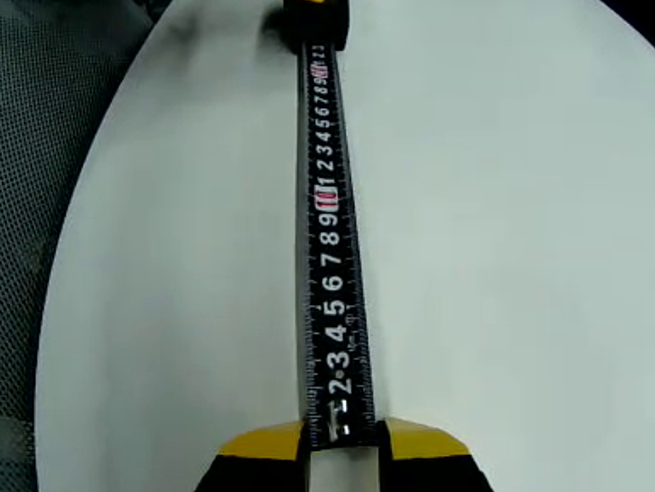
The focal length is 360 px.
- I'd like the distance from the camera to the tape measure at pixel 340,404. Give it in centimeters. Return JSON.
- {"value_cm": 11.7}
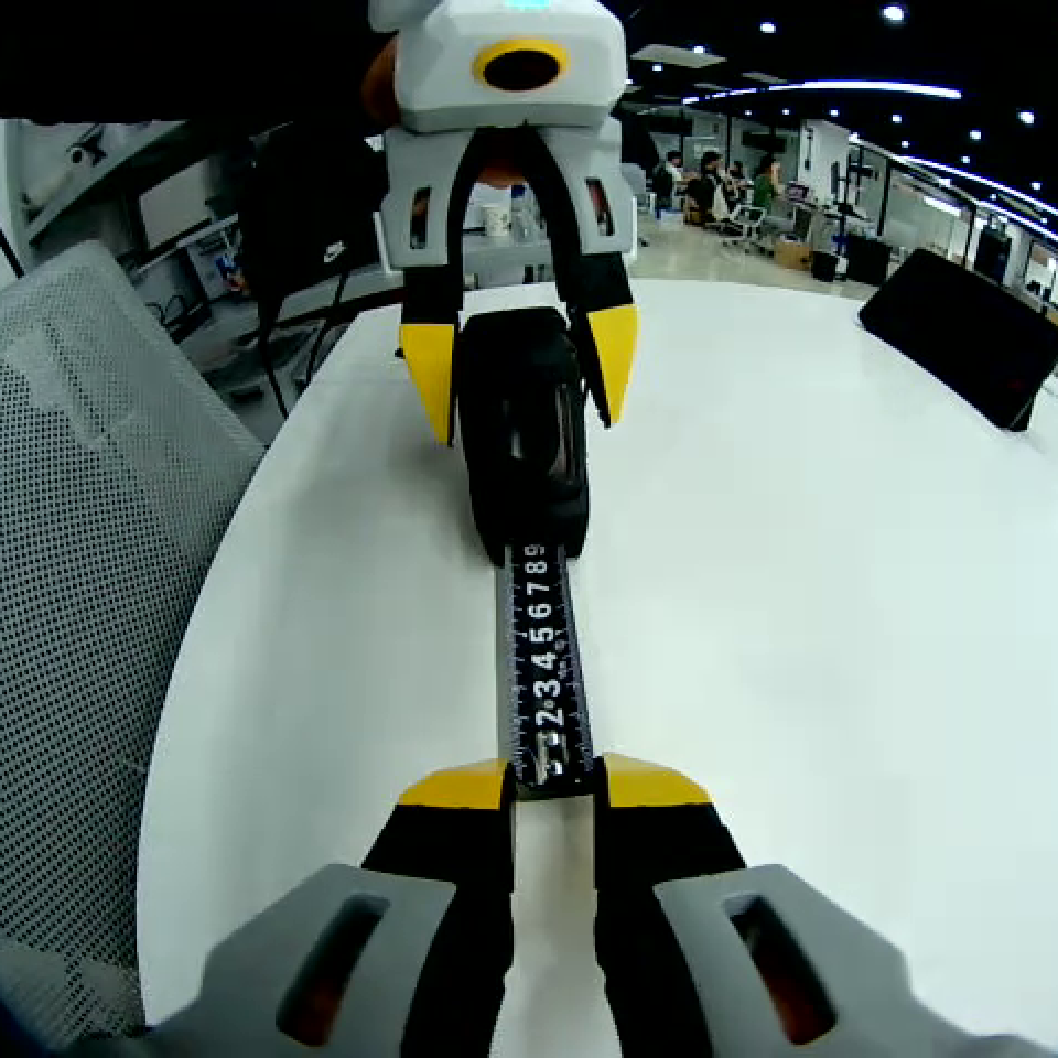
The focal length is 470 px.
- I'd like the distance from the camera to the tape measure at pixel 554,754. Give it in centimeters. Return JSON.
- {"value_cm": 12.2}
